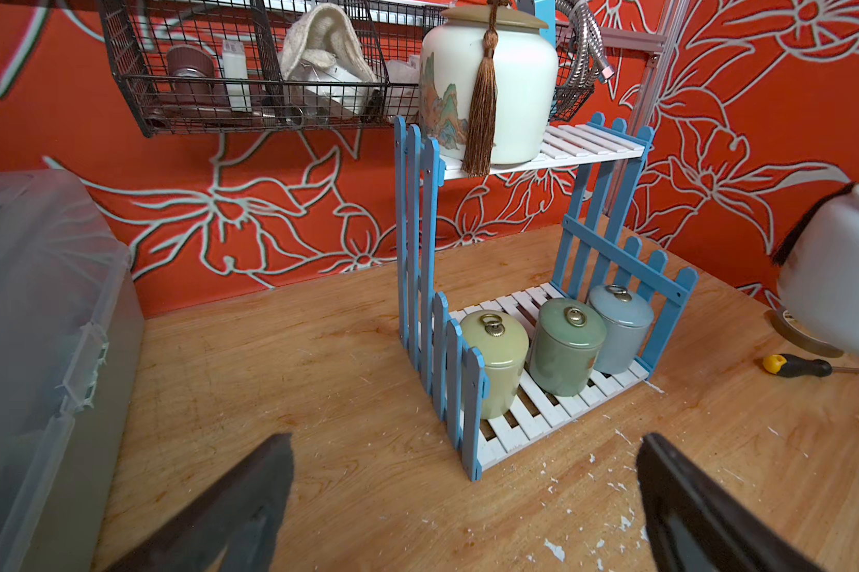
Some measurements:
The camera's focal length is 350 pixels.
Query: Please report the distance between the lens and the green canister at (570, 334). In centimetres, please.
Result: 39.3 cm.
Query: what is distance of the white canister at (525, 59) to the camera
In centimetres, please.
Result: 27.6 cm.
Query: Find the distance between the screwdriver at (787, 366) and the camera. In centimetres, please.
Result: 50.3 cm.
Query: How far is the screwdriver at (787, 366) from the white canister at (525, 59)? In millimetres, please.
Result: 566 mm.
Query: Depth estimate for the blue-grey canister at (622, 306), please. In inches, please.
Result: 17.1 in.
